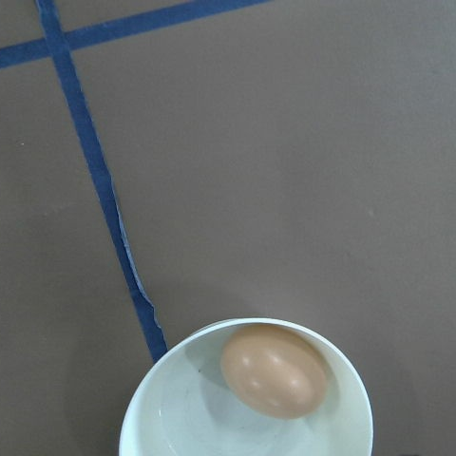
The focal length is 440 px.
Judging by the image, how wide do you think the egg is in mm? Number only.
54
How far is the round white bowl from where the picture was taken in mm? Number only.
236
